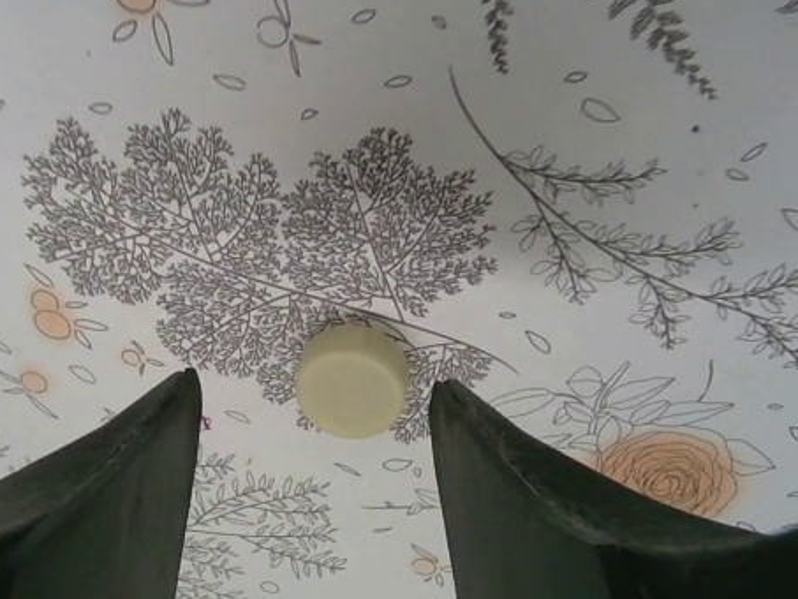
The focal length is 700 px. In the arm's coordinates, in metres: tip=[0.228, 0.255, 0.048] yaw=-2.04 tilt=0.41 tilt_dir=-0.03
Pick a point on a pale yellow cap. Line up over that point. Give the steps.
Pale yellow cap: pixel (351, 374)
Going straight down, the gripper lands at: (342, 305)
Gap right in the picture: about 0.005 m
Gap up in the picture: about -0.013 m
Picture right, in the arm's axes = (cos(yaw), sin(yaw)) = (cos(-2.04), sin(-2.04)) = (-0.452, -0.892)
Picture up, in the arm's axes = (-sin(yaw), cos(yaw)) = (0.892, -0.452)
Move = gap right * picture right + gap up * picture up = 0.005 * (-0.452, -0.892) + (-0.013) * (0.892, -0.452) = (-0.014, 0.001) m
New position = tip + move = (0.228, 0.255) + (-0.014, 0.001) = (0.214, 0.256) m
Distance to move = sqrt((-0.014)^2 + 0.001^2) = 0.014 m
Lined up before moving (within 0.02 m)? 0.014 < 0.02, so yes
